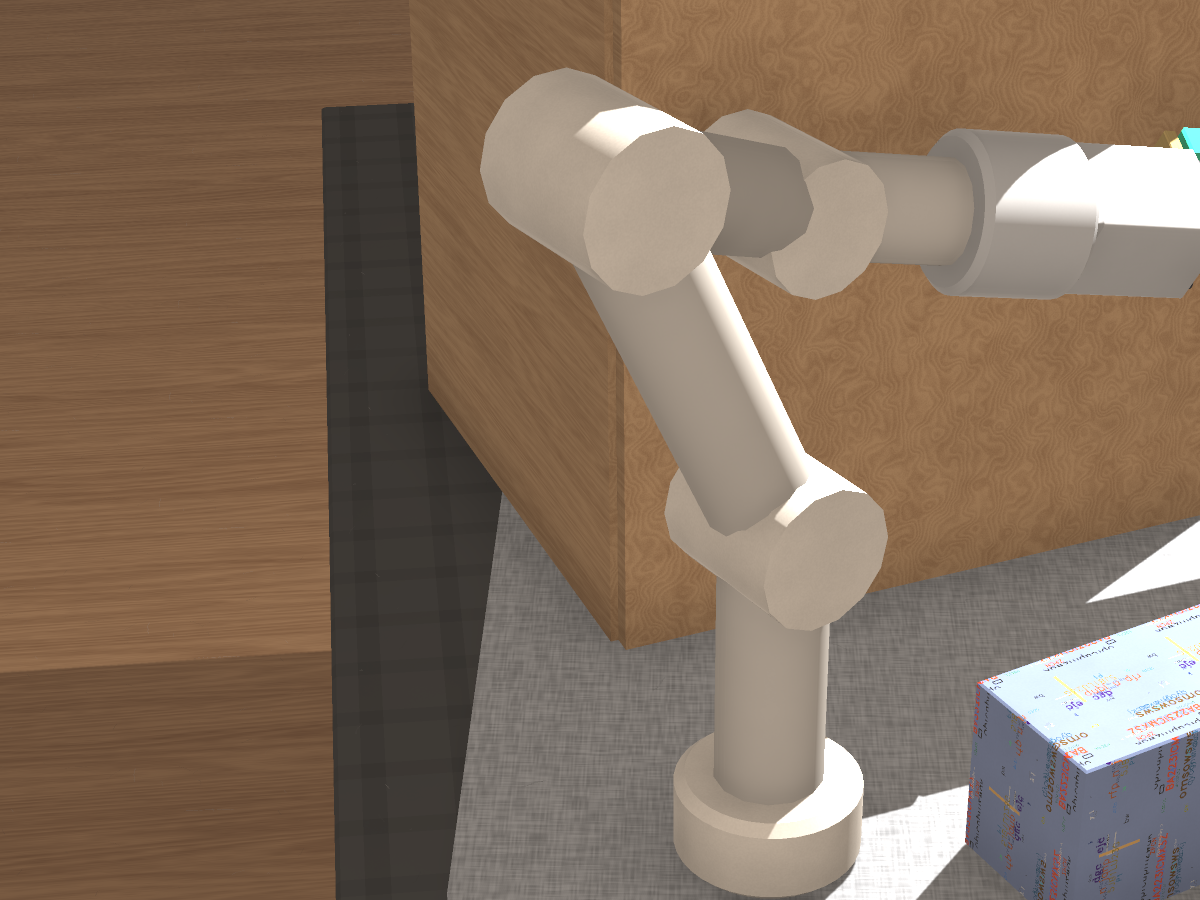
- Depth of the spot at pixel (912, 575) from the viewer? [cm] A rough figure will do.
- Roughly 113 centimetres from the viewpoint.
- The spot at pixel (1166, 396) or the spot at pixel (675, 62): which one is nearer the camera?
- The spot at pixel (675, 62), it seems.
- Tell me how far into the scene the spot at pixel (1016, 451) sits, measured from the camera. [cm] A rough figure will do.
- It's 112 centimetres away.
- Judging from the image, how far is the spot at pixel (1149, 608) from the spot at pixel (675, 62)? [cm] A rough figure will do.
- I'd say 34 centimetres.
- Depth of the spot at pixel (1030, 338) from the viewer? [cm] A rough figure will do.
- Depth: 109 centimetres.
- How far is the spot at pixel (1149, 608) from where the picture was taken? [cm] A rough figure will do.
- I'd say 111 centimetres.
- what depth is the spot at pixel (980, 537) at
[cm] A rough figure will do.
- I'd estimate 114 centimetres.
